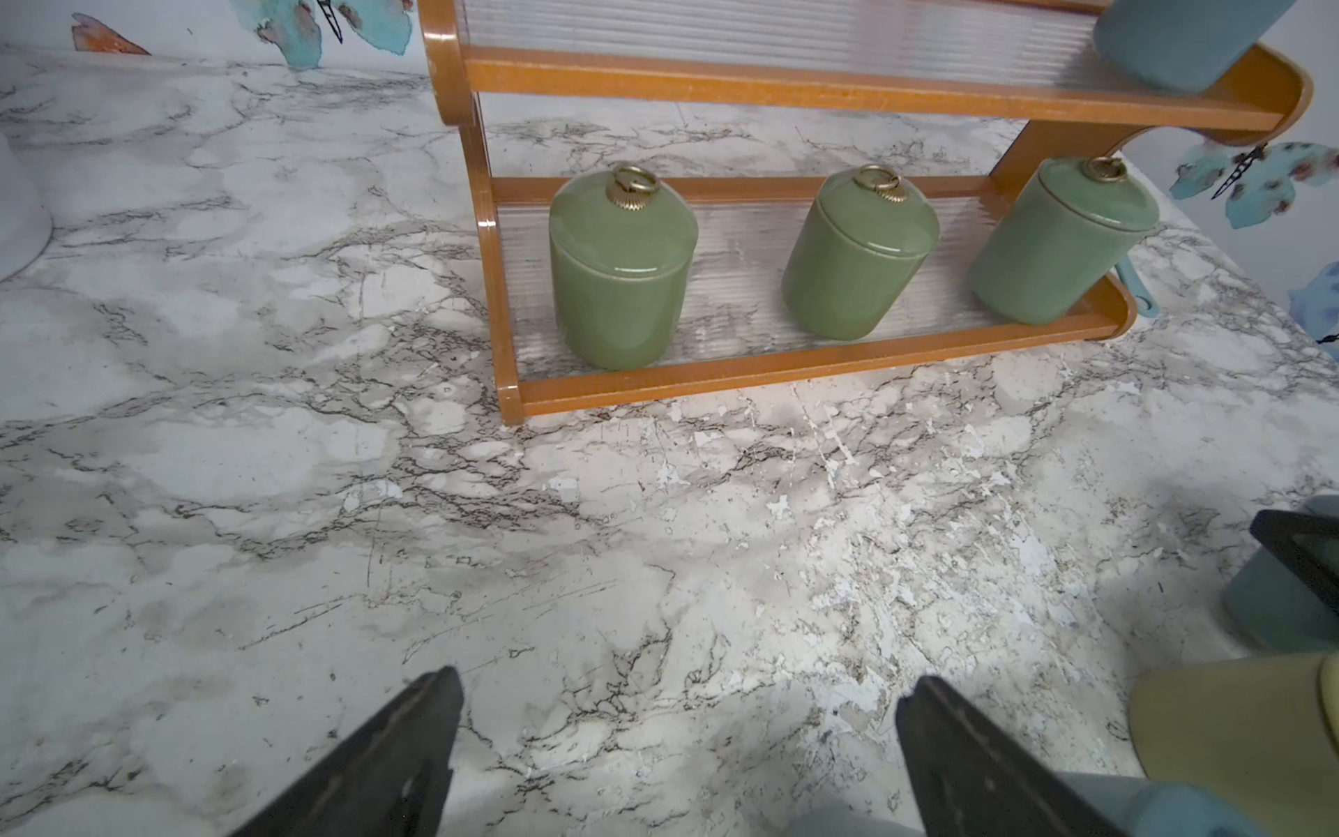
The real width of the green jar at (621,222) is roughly 7 centimetres.
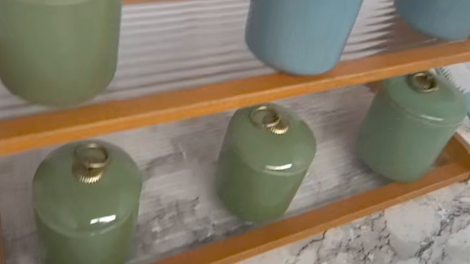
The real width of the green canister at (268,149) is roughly 7 centimetres.
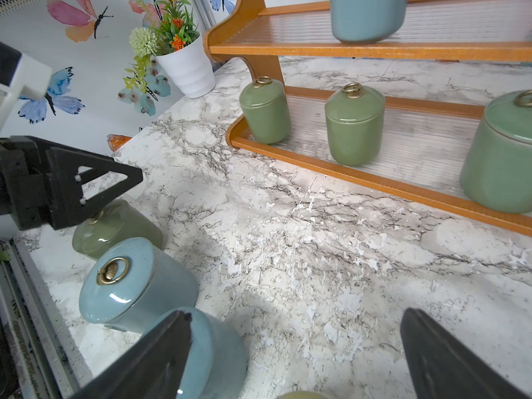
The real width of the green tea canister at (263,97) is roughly 7 centimetres.
